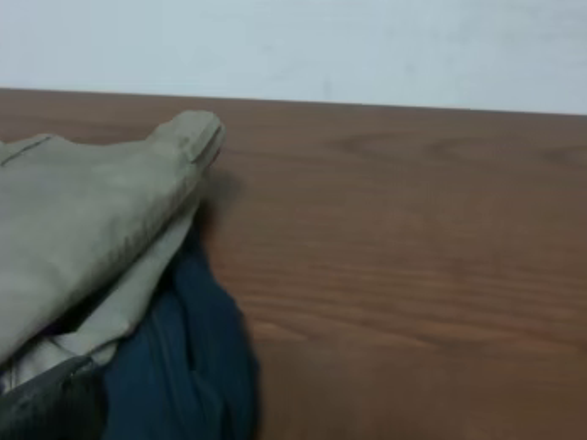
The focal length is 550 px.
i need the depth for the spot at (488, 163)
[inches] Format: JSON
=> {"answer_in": 19}
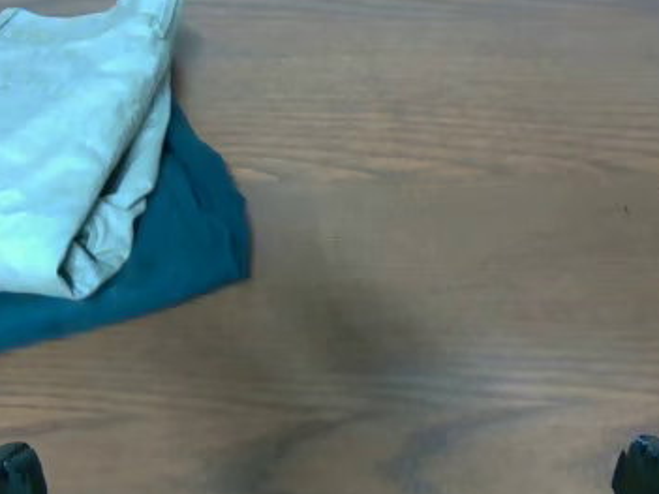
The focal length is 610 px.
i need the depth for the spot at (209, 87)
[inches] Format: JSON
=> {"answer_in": 21}
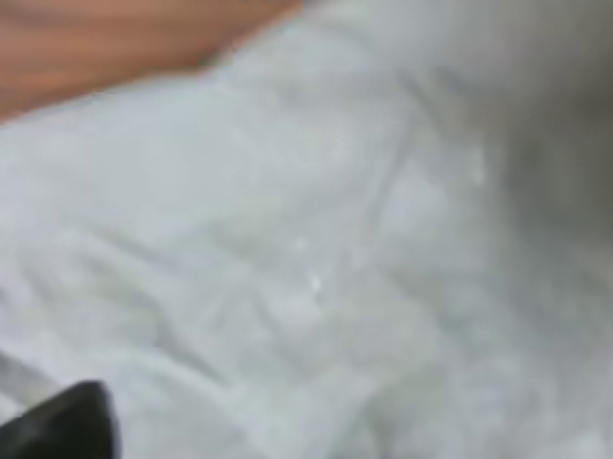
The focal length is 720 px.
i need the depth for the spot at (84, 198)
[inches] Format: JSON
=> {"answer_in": 11}
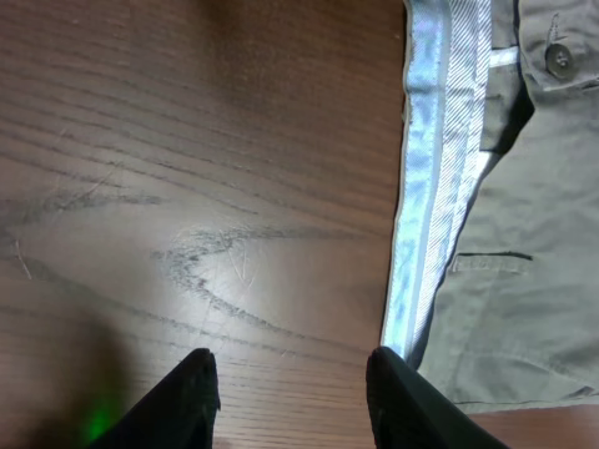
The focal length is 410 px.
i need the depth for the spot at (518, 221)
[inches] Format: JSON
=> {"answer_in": 10}
